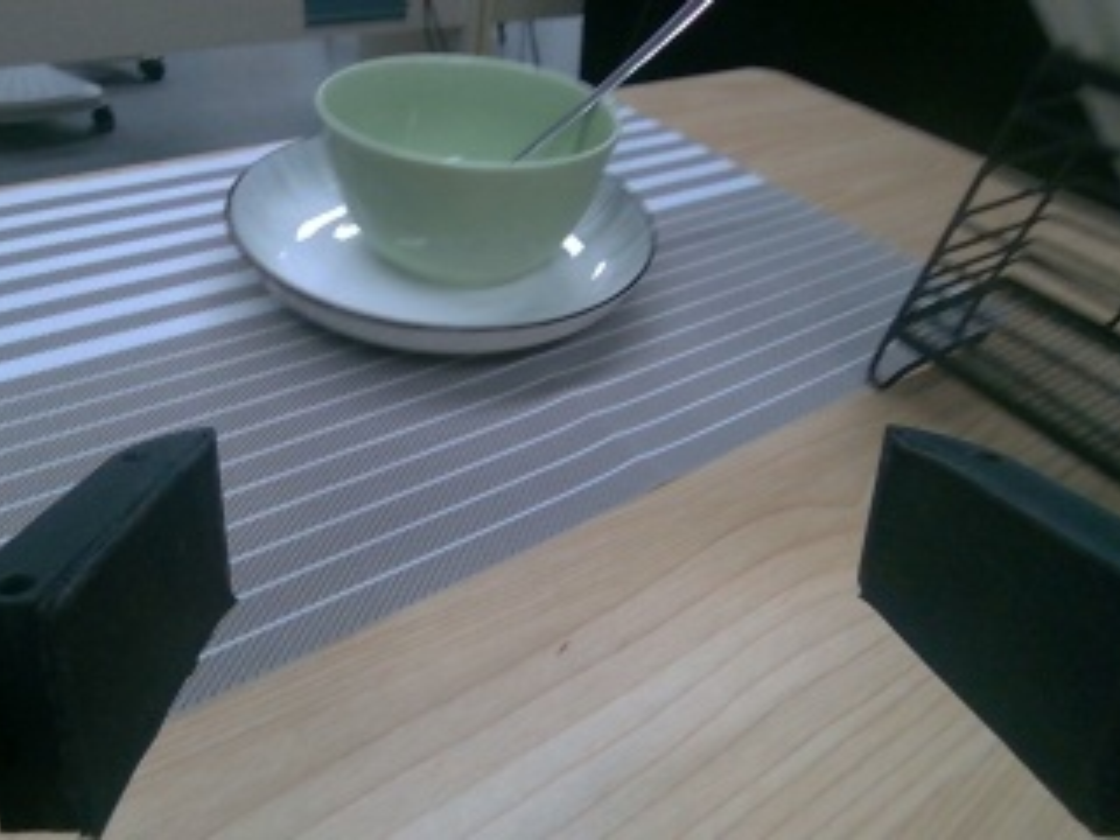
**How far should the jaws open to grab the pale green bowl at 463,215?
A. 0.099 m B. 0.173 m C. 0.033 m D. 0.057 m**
A

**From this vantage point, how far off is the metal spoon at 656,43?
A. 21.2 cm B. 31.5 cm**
B

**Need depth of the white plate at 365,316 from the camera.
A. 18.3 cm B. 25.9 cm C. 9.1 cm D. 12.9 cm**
B

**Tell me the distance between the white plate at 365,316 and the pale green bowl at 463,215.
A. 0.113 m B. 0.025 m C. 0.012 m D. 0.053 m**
D

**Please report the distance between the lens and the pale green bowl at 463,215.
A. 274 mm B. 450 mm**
A

